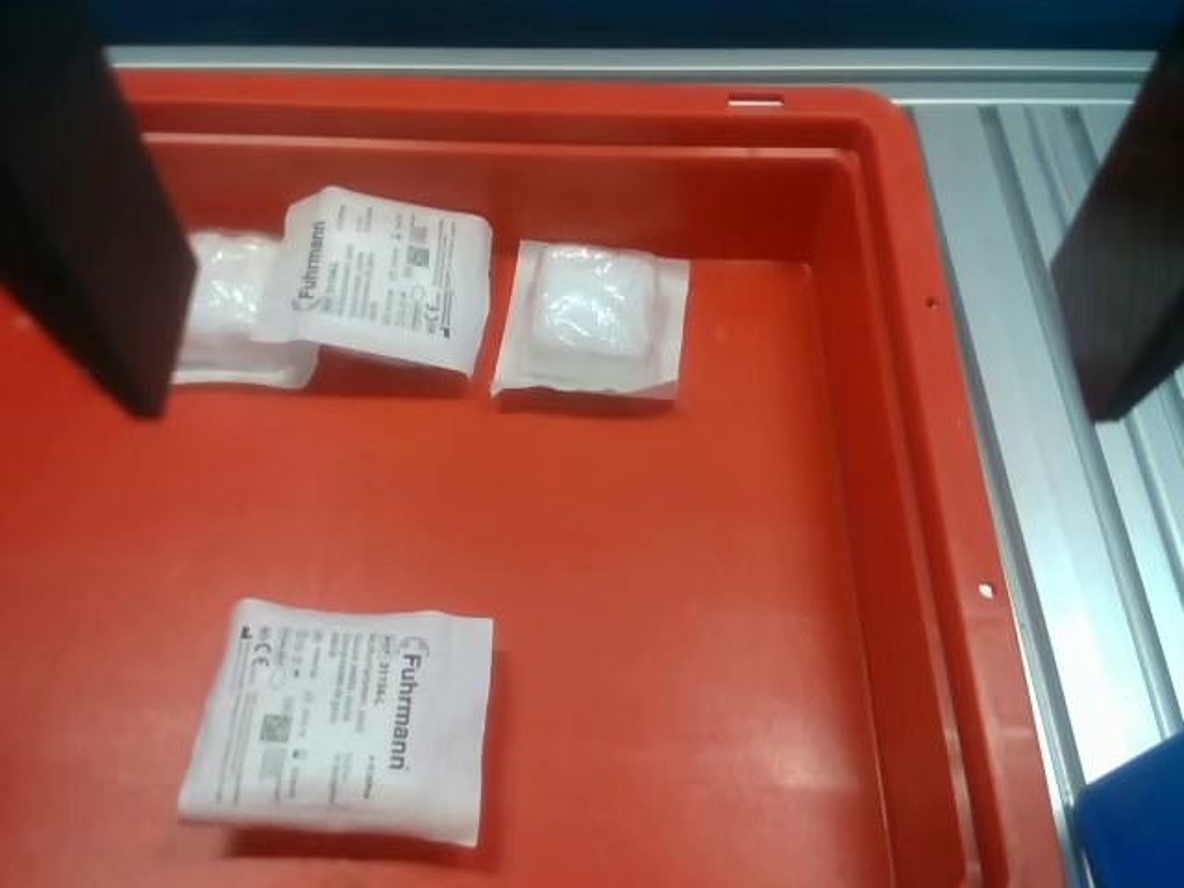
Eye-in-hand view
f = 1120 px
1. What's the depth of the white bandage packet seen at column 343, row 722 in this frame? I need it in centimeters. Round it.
35
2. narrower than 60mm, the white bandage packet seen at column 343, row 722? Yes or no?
no
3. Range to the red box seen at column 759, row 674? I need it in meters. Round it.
0.39
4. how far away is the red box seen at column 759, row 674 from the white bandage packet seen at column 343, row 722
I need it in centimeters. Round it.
14
